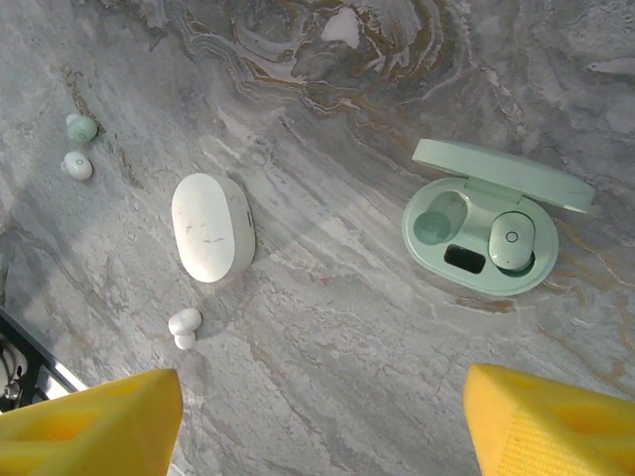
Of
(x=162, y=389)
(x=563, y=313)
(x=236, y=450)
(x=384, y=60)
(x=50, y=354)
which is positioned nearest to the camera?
(x=162, y=389)

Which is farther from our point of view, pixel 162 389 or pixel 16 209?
pixel 16 209

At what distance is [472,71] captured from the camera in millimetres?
167

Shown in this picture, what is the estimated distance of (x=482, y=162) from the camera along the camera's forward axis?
118mm

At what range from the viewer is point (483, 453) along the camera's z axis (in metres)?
0.085

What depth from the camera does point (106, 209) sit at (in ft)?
0.908

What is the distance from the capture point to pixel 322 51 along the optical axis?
19.7 centimetres

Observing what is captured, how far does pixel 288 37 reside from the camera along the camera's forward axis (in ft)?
0.673

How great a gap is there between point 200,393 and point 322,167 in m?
0.163

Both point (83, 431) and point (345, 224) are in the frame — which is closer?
point (83, 431)

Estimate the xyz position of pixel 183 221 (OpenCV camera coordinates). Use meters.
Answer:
(-0.073, -0.009, 0.209)

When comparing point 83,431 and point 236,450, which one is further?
point 236,450

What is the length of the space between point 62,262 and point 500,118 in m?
0.321

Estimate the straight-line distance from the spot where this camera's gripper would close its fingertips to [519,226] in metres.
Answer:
0.098

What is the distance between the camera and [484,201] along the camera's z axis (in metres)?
0.152

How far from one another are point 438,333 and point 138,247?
0.202 m

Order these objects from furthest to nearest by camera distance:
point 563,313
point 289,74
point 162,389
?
point 289,74, point 563,313, point 162,389

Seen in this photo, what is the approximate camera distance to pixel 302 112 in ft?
0.670

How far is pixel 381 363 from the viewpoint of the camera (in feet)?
0.631

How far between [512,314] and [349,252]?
0.079 m

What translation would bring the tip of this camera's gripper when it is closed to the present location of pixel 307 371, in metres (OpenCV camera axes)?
(-0.007, 0.037, 0.118)

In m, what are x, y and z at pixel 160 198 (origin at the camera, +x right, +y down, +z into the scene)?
(-0.104, -0.026, 0.253)

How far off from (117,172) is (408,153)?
0.203 m

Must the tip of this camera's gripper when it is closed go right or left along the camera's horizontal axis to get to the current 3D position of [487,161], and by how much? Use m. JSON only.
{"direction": "right", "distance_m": 0.051}

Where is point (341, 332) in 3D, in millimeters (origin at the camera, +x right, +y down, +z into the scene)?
(12, 49, 201)

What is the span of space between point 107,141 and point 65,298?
0.431 ft

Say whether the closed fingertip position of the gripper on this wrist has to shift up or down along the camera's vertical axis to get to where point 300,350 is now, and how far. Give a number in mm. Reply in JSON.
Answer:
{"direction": "down", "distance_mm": 26}
